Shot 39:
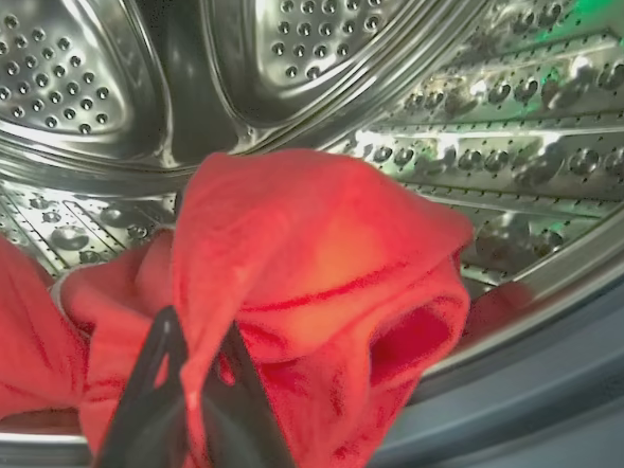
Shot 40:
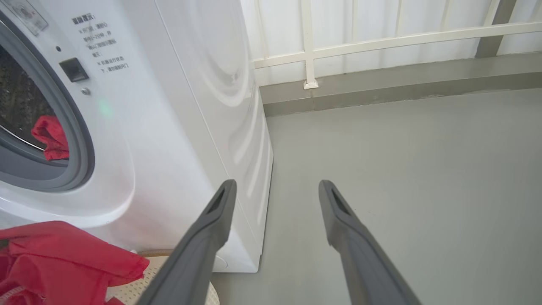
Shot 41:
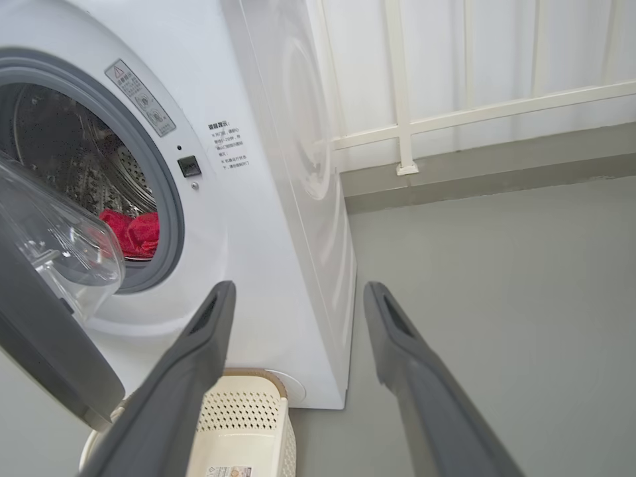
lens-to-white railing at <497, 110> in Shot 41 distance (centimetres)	105.0
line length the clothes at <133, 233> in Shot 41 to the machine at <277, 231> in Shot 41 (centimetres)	29.5
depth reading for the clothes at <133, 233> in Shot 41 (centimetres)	51.1
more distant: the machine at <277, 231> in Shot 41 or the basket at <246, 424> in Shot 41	basket
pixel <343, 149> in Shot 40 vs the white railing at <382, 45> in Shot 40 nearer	pixel <343, 149> in Shot 40
